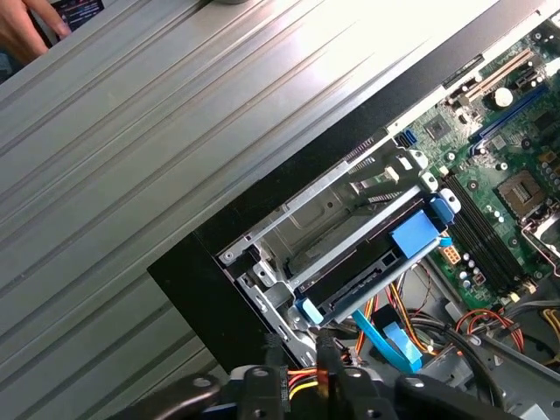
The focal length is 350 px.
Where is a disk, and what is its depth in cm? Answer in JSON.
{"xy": [351, 272], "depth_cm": 22.3}
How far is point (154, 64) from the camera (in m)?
0.372
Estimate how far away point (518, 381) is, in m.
0.279
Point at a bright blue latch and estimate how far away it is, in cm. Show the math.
Location: (410, 234)
Edge pixels: (399, 246), (430, 221)
Apparent size = √((430 − 399)² + (246 − 221)²) = 40 px
True size ≈ 2.6 cm
Depth = focal length × true size / apparent size = 350 × 2.6 / 40 = 22.8 cm
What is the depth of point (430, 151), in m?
0.364
